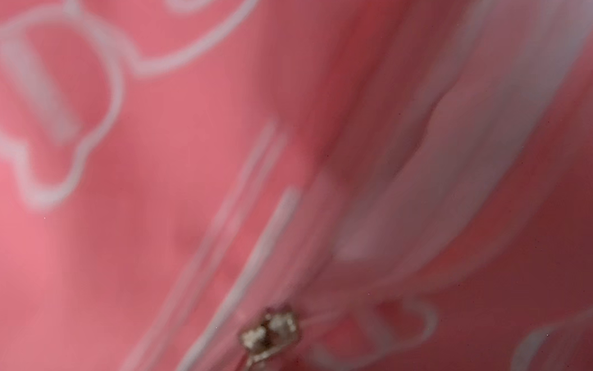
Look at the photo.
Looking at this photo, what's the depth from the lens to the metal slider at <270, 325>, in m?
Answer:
~0.086 meters
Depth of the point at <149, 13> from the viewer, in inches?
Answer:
~2.5 inches
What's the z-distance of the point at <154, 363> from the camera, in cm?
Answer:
~7.4 centimeters
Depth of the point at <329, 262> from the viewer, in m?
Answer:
~0.091 meters
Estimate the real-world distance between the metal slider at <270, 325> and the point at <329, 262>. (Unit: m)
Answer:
~0.019 meters
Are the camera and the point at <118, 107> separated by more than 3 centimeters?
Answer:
yes
